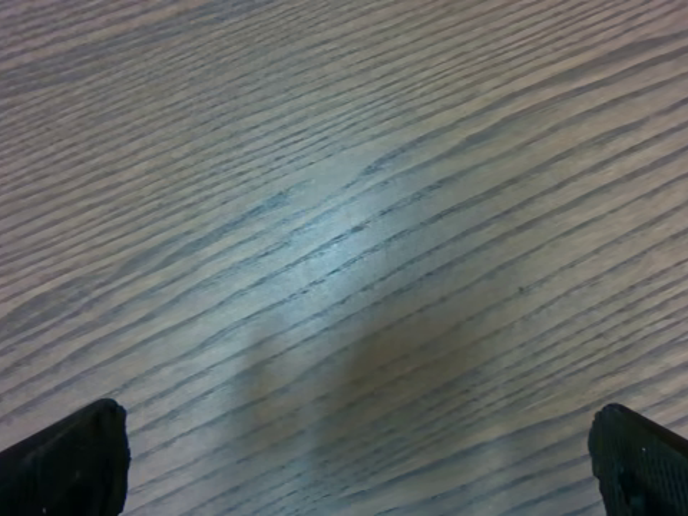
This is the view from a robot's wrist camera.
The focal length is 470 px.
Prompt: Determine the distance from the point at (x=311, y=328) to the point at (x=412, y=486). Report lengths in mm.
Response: ~72 millimeters.

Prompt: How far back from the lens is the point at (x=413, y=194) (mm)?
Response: ~187 millimeters.

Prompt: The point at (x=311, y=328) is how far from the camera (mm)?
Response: ~185 millimeters.

